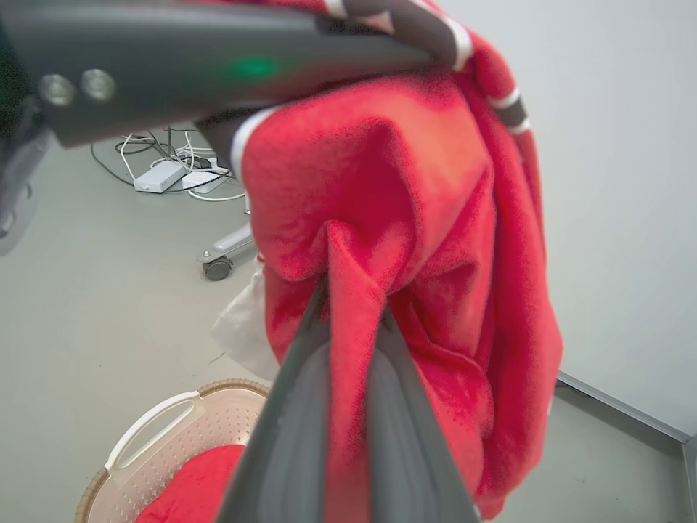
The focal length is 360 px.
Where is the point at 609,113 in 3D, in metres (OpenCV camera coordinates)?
(0.324, -0.184, 0.427)

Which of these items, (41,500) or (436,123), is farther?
(41,500)

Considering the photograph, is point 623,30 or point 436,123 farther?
point 623,30

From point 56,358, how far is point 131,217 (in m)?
0.49

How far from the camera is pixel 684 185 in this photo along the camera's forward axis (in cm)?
41.4

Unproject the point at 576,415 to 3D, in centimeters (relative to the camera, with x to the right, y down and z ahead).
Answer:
(41.7, 28.4, 63.7)

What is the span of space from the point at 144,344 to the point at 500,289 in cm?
72.3

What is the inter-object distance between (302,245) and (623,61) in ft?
1.68

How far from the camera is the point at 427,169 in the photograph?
0.223 feet

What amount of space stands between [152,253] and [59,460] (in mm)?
502

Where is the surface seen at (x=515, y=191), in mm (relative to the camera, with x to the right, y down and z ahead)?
(40, -17, 84)

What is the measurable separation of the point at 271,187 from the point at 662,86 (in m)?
0.53

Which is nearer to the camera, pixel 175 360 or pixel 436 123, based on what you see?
pixel 436 123

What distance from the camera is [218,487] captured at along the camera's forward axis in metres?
0.42

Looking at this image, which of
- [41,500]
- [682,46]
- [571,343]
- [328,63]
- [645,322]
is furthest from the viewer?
[571,343]

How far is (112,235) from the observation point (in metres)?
0.92

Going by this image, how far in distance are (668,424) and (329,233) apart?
753 millimetres

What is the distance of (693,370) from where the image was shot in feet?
1.62

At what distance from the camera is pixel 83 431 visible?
0.52 m

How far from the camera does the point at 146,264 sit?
0.84 metres

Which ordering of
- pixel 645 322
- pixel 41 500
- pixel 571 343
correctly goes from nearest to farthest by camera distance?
pixel 41 500 → pixel 645 322 → pixel 571 343

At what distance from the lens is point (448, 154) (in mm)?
72

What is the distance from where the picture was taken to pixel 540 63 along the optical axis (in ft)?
1.46
